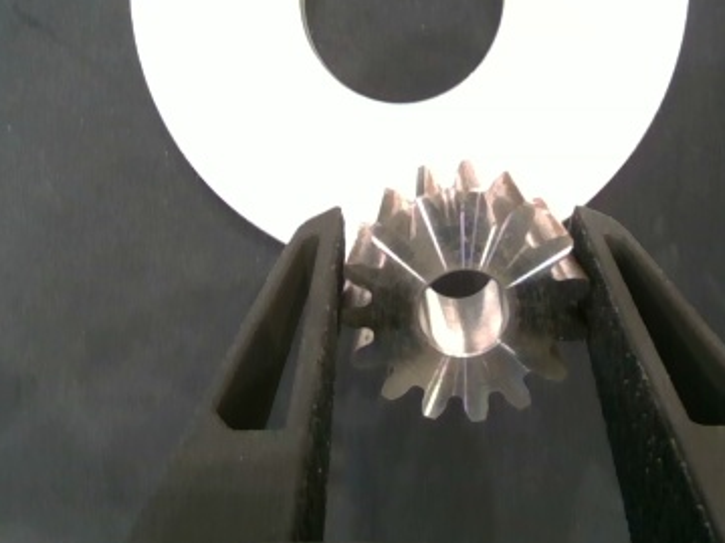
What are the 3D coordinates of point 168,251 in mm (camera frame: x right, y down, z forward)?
(-54, -6, 188)

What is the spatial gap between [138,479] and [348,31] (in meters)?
0.15

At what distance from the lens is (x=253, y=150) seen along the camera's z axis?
17.5cm

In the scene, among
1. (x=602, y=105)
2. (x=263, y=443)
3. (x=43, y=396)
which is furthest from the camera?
(x=43, y=396)

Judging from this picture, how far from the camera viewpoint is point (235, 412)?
0.08 meters

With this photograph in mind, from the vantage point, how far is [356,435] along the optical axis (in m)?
0.19

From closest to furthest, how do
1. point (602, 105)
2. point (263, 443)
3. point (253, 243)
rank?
1. point (263, 443)
2. point (602, 105)
3. point (253, 243)

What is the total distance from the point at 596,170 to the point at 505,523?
10.6 centimetres

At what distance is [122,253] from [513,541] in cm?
14.3

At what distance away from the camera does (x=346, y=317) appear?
11.4 centimetres

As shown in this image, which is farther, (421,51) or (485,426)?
(485,426)

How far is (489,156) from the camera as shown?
167 mm

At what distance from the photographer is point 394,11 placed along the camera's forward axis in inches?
6.46

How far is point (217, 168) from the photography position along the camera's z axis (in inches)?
7.00

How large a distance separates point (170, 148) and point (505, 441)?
12.5cm

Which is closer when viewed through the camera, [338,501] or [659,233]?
[659,233]

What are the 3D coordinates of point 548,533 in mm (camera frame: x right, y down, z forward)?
(55, 78, 193)

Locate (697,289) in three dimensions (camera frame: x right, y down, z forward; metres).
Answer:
(0.089, 0.005, 0.169)

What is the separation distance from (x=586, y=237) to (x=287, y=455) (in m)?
0.06

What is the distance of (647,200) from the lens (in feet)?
0.54

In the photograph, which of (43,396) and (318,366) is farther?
(43,396)

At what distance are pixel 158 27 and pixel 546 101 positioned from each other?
0.10 meters

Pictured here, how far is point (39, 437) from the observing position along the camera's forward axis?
0.21m
